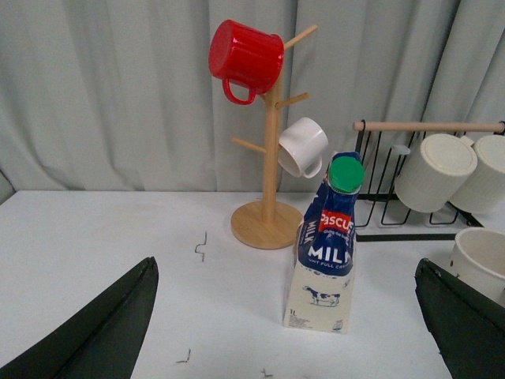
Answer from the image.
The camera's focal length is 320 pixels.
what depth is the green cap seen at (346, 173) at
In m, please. 0.269 m.
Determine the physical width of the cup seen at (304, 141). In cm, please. 8.5 cm.
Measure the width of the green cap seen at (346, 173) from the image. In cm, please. 3.0 cm.
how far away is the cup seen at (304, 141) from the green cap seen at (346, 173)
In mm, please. 205 mm.
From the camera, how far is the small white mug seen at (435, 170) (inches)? 16.3 in.
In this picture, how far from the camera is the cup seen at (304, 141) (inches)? 18.3 in.
